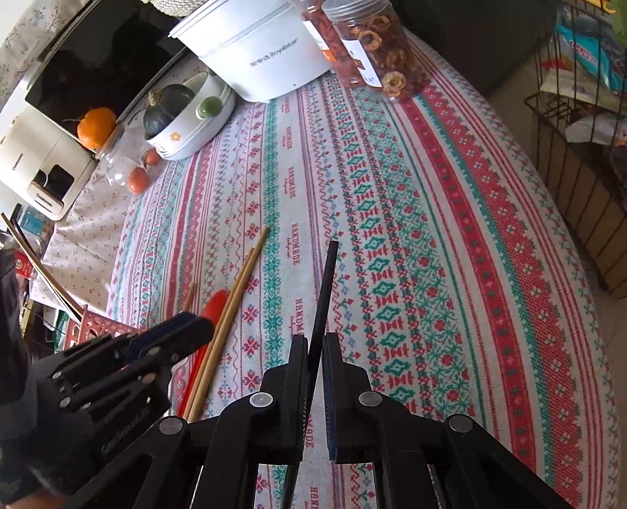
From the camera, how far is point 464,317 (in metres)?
0.157

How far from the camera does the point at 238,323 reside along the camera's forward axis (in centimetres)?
24.8

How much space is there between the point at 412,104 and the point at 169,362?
0.299 m

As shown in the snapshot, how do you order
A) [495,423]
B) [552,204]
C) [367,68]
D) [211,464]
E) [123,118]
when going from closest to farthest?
[211,464]
[495,423]
[552,204]
[367,68]
[123,118]

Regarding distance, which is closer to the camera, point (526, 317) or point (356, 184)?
point (526, 317)

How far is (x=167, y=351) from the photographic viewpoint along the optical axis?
0.147 meters

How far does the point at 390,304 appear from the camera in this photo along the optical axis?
0.187 meters

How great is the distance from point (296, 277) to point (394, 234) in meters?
0.086

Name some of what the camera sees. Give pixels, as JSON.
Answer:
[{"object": "black chopstick", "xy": [327, 281]}]

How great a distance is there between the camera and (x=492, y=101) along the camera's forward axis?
516mm

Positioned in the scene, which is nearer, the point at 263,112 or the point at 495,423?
the point at 495,423

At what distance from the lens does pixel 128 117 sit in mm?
474

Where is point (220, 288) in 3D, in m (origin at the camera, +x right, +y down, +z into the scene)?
(-0.095, 0.025, 0.277)

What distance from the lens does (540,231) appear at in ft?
0.473

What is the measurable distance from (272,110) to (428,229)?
28.9cm

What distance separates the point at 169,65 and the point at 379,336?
667 mm

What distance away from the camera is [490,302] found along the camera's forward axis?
0.150m

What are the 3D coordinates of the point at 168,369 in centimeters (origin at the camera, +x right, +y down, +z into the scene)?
(-8.0, 5.8, 13.6)
